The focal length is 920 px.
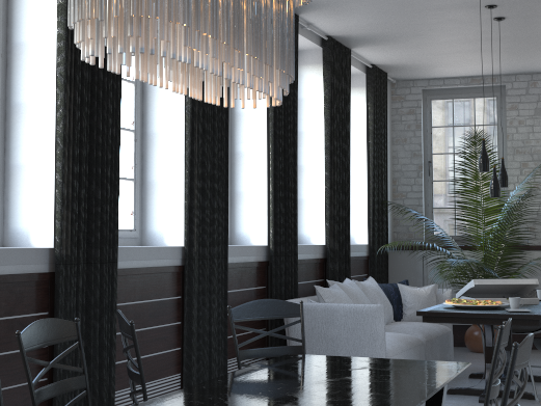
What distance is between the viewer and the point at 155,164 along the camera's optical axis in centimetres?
650

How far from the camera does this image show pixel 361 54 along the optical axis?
33.4 feet

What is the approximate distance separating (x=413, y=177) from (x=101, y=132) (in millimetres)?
7056

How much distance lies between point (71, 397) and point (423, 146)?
25.1 ft

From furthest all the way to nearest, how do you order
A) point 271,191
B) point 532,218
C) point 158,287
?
point 532,218 → point 271,191 → point 158,287

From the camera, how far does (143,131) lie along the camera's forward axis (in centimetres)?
655

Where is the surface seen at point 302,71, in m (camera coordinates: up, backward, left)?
(1.35, -9.41, -0.33)

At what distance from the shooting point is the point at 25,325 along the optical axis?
15.5 feet

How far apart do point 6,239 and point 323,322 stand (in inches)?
114

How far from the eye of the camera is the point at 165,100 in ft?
21.3

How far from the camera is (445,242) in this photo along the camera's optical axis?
11.7 meters

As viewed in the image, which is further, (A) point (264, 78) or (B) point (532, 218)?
(B) point (532, 218)

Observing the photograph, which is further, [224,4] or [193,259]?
[193,259]

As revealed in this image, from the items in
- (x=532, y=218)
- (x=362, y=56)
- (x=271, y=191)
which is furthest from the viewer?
(x=532, y=218)

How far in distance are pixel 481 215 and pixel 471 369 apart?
6.94 feet

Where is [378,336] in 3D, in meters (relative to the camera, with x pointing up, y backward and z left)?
(-1.01, -7.06, -0.82)

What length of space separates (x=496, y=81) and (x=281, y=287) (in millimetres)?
5064

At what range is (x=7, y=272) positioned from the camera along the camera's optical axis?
4594mm

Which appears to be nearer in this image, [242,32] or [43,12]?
[242,32]

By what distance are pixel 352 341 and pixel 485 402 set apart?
3.74 meters

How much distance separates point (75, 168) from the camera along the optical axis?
5.02 metres

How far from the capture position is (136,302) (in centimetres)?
578

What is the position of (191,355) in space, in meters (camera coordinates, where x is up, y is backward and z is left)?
(-1.05, -6.34, 0.54)
